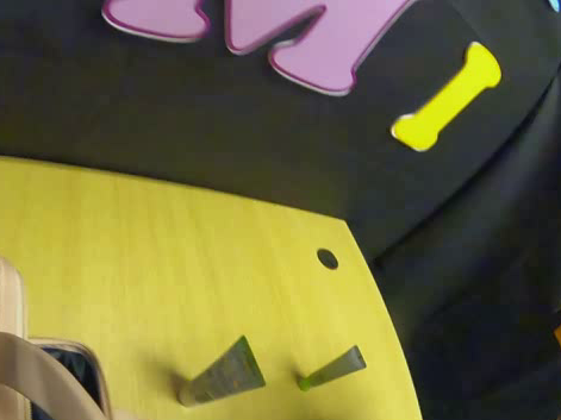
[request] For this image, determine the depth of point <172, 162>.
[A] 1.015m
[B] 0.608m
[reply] B
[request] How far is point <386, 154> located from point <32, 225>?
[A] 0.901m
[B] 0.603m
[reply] B
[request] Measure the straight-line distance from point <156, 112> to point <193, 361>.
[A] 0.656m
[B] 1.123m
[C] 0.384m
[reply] C
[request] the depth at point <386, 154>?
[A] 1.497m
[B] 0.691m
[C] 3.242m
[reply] B
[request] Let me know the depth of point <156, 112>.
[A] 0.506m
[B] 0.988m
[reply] A
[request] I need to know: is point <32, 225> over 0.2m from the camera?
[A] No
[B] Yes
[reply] B
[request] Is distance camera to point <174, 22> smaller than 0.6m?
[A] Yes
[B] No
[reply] A
